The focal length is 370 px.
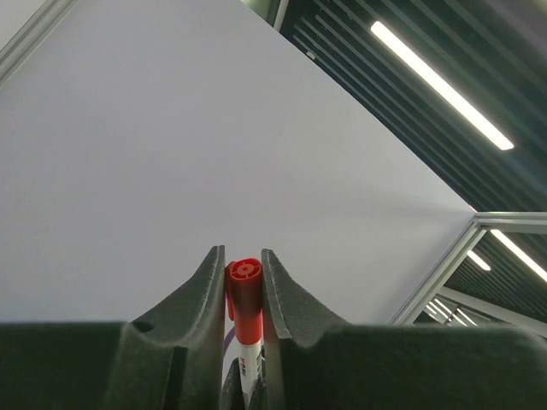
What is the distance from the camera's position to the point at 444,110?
2.668m

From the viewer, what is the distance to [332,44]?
2906 millimetres

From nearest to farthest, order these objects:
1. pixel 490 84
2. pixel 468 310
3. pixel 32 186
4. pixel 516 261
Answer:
pixel 32 186
pixel 490 84
pixel 516 261
pixel 468 310

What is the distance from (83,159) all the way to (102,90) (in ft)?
0.519

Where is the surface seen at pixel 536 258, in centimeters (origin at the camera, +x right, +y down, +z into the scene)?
(233.8, 47.7, 338.6)

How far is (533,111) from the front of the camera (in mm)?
2155

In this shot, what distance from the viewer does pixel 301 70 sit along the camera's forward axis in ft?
2.778

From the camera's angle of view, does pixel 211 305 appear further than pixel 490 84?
No

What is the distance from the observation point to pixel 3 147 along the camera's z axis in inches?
29.80

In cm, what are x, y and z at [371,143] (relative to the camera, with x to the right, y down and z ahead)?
(22.5, -14.2, 86.7)

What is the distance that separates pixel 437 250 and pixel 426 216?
0.086 meters

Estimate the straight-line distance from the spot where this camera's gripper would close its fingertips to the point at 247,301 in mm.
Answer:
21

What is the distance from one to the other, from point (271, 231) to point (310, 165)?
0.579ft

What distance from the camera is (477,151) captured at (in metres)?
2.779

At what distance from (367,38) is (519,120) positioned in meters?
1.087

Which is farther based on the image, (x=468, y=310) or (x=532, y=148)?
(x=468, y=310)

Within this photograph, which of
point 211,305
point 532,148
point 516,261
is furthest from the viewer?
point 516,261

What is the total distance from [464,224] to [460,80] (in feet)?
5.906

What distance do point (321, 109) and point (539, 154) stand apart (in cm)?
219.9

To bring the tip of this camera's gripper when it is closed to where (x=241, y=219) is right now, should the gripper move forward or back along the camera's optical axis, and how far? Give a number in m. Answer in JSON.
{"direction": "forward", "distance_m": 0.678}

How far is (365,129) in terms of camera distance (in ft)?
2.840

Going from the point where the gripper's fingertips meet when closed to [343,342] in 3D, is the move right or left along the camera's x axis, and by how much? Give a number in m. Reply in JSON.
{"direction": "right", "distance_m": 0.018}

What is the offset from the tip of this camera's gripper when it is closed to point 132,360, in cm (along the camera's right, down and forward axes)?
(-0.3, -0.5, -11.3)

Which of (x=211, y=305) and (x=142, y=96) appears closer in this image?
(x=211, y=305)

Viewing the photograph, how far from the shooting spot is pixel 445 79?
239.8 centimetres

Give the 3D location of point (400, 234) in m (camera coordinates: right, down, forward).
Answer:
(0.295, 0.069, 0.876)

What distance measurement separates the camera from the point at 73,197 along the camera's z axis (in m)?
0.777
